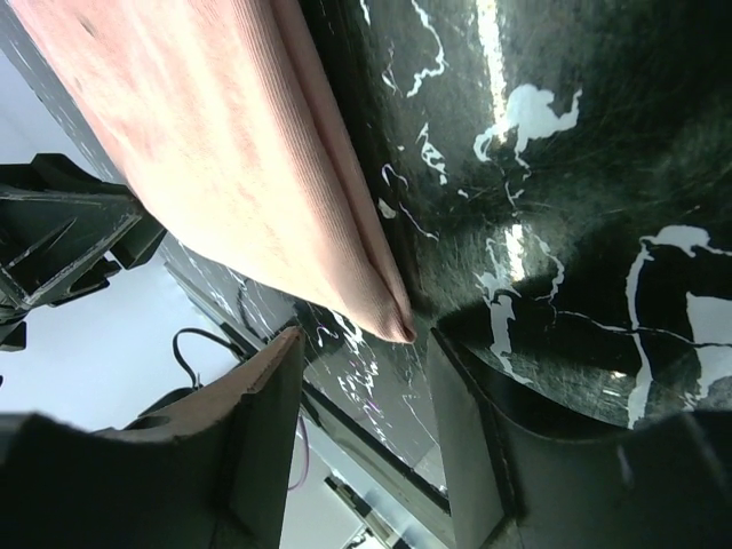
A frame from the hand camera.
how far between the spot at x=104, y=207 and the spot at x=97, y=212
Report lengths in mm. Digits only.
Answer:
5
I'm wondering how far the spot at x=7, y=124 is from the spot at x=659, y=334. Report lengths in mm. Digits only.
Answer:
701
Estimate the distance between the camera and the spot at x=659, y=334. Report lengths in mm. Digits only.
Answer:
82
